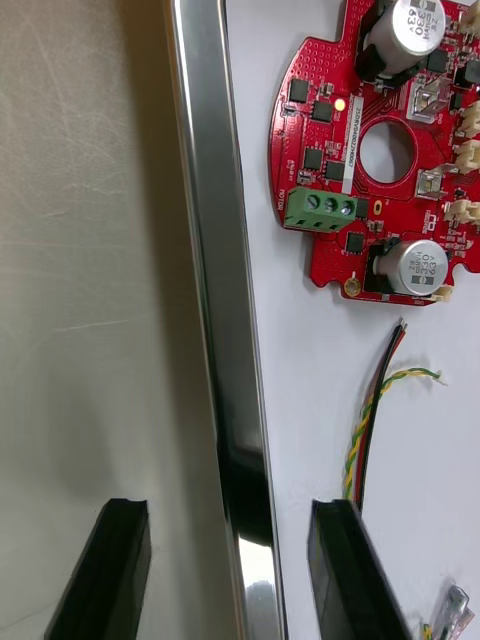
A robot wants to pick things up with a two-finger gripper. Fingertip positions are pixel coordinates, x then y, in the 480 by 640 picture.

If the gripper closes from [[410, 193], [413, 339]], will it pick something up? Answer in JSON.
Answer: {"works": true}

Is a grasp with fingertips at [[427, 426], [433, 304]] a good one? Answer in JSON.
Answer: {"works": false, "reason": "misses"}

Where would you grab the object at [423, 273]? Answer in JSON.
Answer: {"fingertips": [[402, 356], [421, 179]]}

